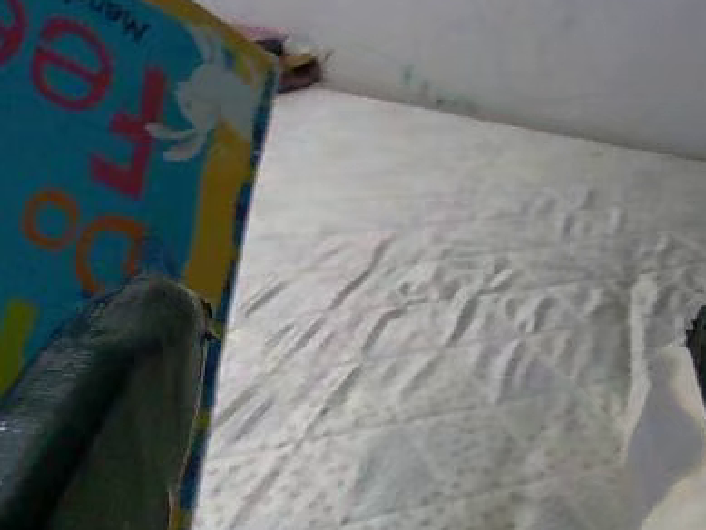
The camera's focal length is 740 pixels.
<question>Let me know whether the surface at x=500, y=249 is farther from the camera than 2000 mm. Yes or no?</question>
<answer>No.</answer>
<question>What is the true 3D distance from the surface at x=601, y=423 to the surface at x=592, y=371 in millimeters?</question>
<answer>83 mm.</answer>
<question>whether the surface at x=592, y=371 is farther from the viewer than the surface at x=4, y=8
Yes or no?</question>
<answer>Yes.</answer>
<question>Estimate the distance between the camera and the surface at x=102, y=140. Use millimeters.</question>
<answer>228 mm.</answer>
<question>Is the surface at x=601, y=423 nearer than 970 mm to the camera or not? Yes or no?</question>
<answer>Yes.</answer>
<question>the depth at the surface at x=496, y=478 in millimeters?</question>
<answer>622 mm.</answer>
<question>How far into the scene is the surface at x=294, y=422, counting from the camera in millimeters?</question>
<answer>673 mm.</answer>
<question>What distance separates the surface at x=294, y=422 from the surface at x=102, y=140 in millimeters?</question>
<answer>480 mm.</answer>
